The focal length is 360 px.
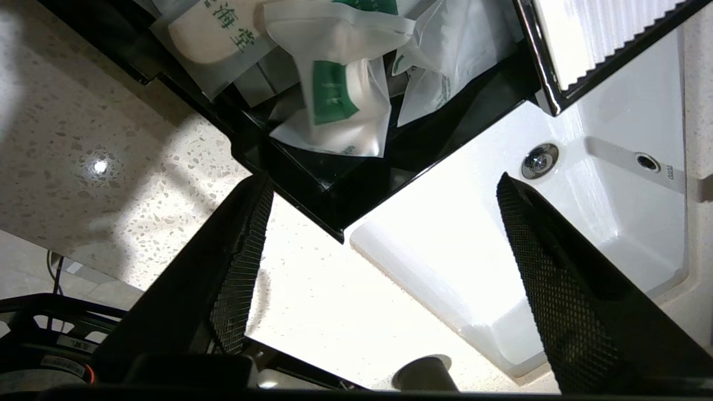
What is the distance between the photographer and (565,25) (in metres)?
0.155

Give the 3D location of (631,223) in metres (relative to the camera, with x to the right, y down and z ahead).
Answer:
(0.423, 0.031, 0.547)

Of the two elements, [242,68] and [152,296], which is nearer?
[152,296]

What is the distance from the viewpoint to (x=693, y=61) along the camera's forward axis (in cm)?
27.4

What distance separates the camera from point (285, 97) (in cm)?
19.3

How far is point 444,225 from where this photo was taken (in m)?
0.510

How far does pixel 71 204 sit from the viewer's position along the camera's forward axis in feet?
0.690

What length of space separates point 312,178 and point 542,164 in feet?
1.261

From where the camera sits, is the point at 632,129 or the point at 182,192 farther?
the point at 632,129

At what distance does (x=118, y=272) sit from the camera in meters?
0.247

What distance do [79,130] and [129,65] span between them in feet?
0.275

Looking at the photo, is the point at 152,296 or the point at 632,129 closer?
the point at 152,296

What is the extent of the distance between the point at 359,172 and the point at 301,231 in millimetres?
69

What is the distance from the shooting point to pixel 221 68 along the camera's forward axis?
16.5 cm

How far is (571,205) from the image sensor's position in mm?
555

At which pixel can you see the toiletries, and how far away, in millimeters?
(334, 106), 182 millimeters

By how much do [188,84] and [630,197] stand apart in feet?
1.881

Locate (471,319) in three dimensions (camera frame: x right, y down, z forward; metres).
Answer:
(0.198, 0.198, 0.614)
